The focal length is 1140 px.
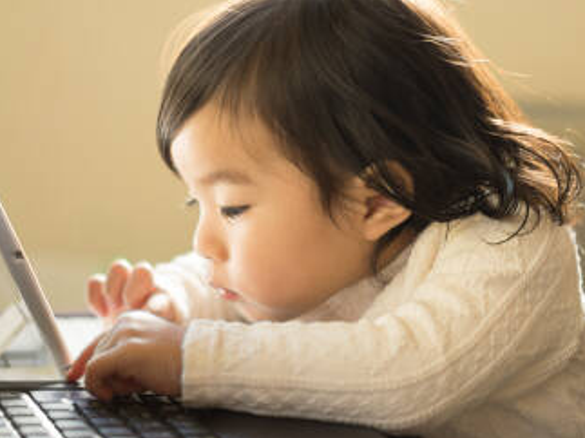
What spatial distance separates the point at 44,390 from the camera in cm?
72

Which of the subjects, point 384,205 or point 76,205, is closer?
point 384,205

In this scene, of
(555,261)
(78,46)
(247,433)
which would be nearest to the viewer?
(247,433)

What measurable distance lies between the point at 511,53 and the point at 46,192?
92cm

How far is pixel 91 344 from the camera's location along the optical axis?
78 cm

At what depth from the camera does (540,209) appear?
0.80 metres

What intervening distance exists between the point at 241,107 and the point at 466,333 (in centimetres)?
24

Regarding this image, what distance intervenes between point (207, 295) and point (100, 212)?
0.97 meters

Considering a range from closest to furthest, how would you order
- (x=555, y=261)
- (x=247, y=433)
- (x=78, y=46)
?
1. (x=247, y=433)
2. (x=555, y=261)
3. (x=78, y=46)

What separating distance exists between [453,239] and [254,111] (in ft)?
0.55

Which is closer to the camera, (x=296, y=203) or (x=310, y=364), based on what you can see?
(x=310, y=364)

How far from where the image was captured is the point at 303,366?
27.1 inches

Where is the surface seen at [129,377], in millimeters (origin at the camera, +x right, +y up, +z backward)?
(-102, -99, -712)

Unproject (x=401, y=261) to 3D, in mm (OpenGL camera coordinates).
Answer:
(82, -32, -862)

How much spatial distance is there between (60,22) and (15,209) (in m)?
0.32

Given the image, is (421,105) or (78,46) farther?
(78,46)

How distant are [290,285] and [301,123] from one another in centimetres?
12

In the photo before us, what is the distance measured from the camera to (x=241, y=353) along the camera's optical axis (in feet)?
2.29

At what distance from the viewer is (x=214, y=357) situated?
0.70m

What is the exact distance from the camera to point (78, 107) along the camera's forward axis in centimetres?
190

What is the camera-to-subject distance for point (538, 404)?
2.61 feet

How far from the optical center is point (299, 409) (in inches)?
26.9

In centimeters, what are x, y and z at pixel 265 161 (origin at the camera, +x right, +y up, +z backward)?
(-2, 4, -81)
